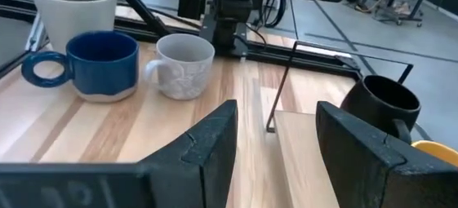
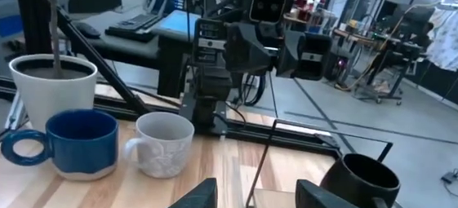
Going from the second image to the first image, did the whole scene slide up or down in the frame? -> up
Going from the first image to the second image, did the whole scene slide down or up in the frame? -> down
